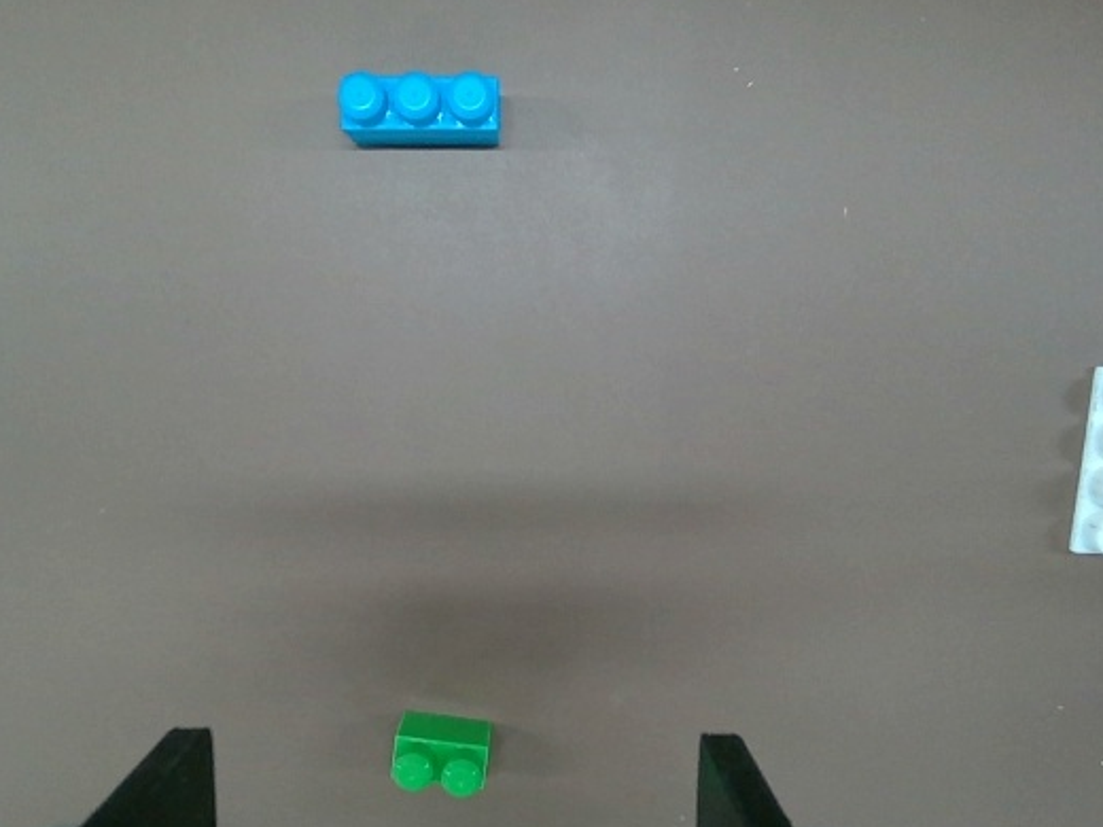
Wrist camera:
> Is the blue brick at (x=412, y=111) too wide for a parallel gripper with a 2 cm stroke? Write 1 for yes and 0 for no.
1
> Based on the image, is the green brick at (x=442, y=749) more than 10 cm across? Write 1 for yes and 0 for no.
0
> Measured from the blue brick at (x=412, y=111), is the green brick at (x=442, y=749) up or down in the camera frame?
down
